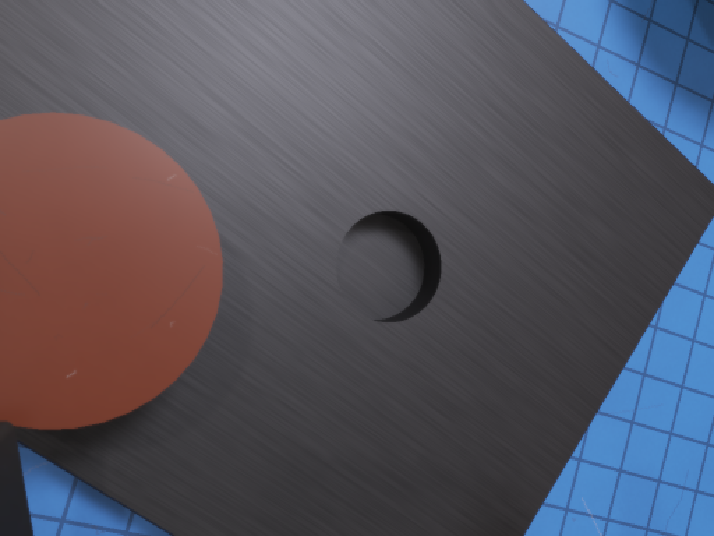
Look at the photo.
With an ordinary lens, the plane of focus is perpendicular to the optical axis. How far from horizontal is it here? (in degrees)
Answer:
approximately 18°
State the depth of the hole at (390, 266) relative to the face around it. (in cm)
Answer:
approximately 0.9 centimeters
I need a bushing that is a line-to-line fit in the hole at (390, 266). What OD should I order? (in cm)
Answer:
approximately 2.3 centimeters
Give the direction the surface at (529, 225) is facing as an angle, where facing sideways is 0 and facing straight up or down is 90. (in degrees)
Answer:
approximately 90°
